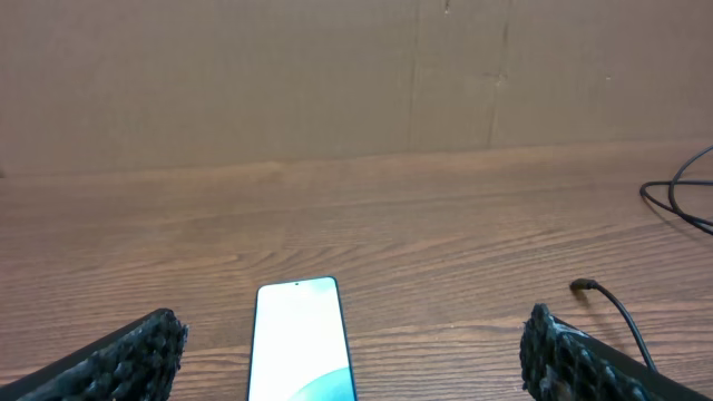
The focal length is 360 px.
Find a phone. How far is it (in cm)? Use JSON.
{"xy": [300, 342], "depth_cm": 28.9}
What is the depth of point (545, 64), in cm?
59.1
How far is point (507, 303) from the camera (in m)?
0.330
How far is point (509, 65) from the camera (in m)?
0.587
